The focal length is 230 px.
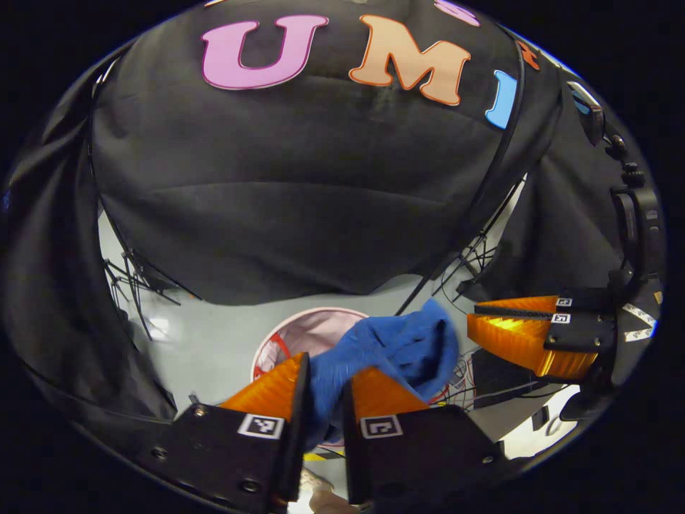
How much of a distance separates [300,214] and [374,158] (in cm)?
26.7

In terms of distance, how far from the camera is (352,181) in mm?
576

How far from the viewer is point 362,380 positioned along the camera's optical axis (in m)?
0.115

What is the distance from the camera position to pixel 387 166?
22.00 inches

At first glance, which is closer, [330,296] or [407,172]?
[407,172]

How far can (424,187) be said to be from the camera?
25.11 inches

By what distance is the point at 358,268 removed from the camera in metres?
0.868

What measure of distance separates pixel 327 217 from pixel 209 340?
31.91 inches

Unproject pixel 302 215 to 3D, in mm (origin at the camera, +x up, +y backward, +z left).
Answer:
(132, -626, 113)

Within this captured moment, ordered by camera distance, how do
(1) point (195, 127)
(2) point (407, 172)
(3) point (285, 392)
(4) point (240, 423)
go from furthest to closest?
(2) point (407, 172) → (1) point (195, 127) → (3) point (285, 392) → (4) point (240, 423)

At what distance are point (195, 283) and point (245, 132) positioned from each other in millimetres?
664

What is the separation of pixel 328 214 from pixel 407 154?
0.297 meters

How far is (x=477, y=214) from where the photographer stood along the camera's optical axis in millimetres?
683

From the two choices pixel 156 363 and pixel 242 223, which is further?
pixel 156 363

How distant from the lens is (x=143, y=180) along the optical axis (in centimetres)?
40.3

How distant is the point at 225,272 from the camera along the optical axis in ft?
2.444

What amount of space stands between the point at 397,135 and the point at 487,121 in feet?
1.095

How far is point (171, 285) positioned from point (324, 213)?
0.757 m

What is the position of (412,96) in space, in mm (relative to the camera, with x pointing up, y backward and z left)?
(450, -410, -183)

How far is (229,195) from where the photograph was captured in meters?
0.522

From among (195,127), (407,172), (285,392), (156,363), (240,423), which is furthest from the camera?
(156,363)

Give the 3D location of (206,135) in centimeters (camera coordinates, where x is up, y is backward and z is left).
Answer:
(32.3, -39.0, 30.9)

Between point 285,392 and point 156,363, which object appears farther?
point 156,363
